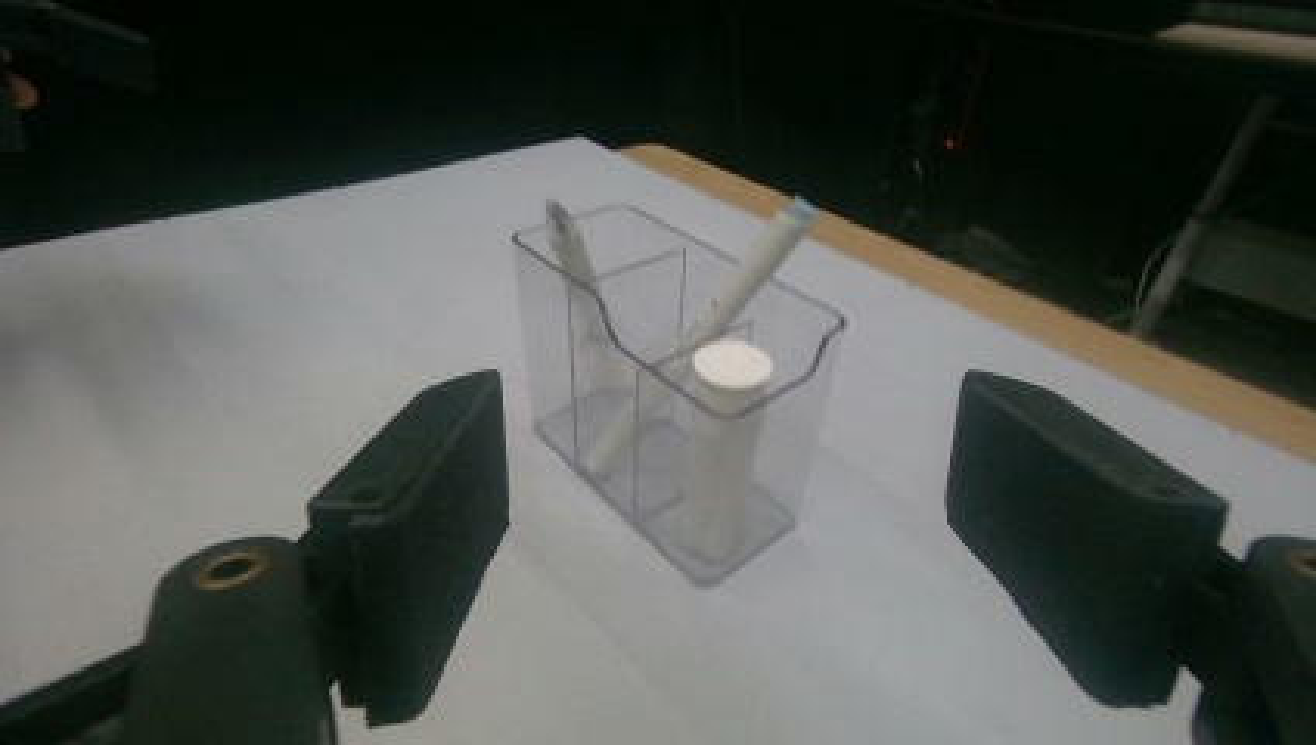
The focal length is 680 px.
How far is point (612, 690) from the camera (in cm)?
22.6
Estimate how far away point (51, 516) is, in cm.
27.4
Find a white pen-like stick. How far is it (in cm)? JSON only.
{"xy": [783, 234], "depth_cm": 23.7}
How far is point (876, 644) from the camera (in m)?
0.246
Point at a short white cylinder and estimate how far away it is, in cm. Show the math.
Position in the image: (734, 364)
Edge pixels: (690, 449), (752, 453)
Size in pixels = sqrt((752 - 690)**2 + (453 - 449)**2) = 62 px
Real size ~ 2.1 cm
Depth = focal length * real size / size in pixels = 680 * 2.1 / 62 = 23.0 cm
